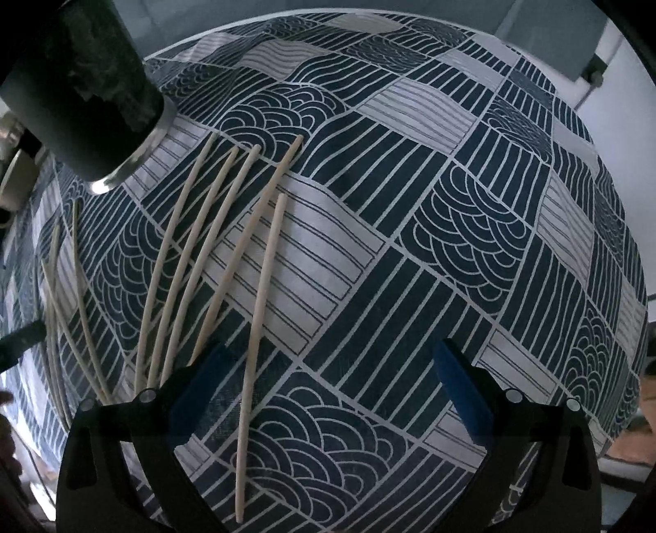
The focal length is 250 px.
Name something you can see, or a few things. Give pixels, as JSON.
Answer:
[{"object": "dark cup", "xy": [82, 90]}]

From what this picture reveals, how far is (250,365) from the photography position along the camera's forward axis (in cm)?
11.2

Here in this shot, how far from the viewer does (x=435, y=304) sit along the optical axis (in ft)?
0.385

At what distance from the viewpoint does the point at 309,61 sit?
0.559 ft

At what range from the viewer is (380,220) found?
0.129 metres

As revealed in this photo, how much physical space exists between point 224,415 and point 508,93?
0.373m

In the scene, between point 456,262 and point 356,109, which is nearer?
point 456,262

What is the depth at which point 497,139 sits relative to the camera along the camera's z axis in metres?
0.146

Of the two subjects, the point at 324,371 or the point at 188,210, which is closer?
the point at 324,371

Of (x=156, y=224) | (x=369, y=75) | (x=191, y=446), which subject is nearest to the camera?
(x=191, y=446)

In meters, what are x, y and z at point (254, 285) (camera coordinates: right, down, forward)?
(-0.036, 0.006, 0.122)

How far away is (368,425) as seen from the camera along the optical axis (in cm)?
10.3

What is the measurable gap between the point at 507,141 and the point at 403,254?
5.82 inches

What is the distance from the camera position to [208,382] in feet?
0.287

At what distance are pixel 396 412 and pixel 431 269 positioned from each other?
0.242ft

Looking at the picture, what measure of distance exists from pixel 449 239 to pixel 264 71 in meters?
0.208

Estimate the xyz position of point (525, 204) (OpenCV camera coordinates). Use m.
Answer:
(0.139, -0.048, 0.131)

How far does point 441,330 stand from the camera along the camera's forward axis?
0.114 metres
